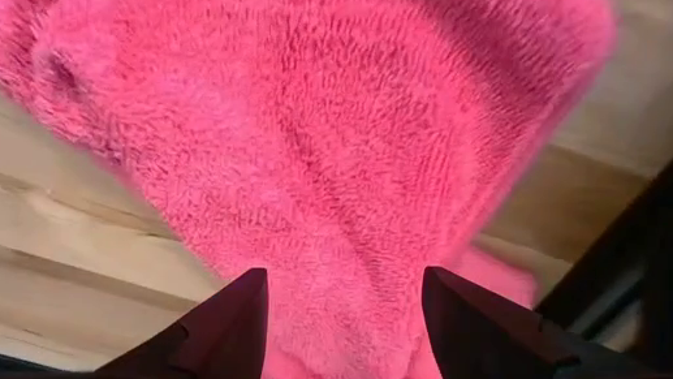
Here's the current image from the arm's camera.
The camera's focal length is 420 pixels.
Question: In the wrist view, how should the gripper be shifted to sit in line with the pink towel at x=322, y=112 in mm? Format: JSON Positive means left and down.
Answer: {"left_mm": 7, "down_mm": -39}

Question: What is the depth gap between the gripper fingertips and the pink towel at x=322, y=112, along the approach direction only in mm? Format: JSON
Answer: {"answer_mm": 36}

